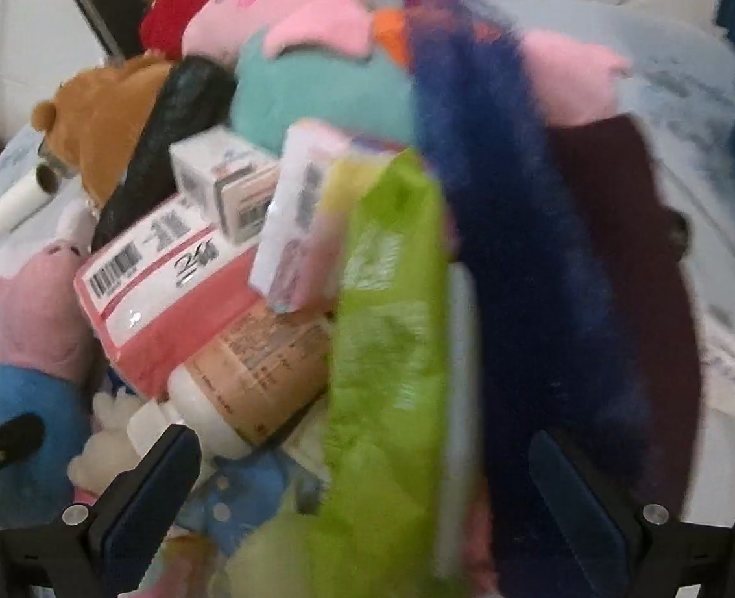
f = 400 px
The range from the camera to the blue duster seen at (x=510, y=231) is 131 millimetres.
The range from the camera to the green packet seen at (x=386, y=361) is 96 millimetres.
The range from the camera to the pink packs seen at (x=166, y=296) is 158 millimetres.
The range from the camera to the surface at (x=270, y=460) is 184 millimetres.
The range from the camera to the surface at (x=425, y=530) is 80 millimetres.
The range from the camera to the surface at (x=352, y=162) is 127 millimetres.
